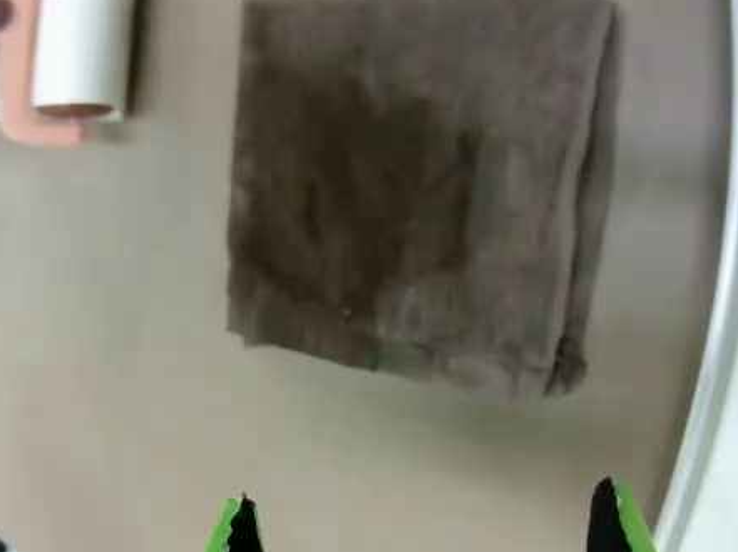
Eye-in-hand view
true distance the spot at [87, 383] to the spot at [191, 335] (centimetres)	9.6
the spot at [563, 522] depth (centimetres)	23.1
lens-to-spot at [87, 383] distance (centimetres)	34.1
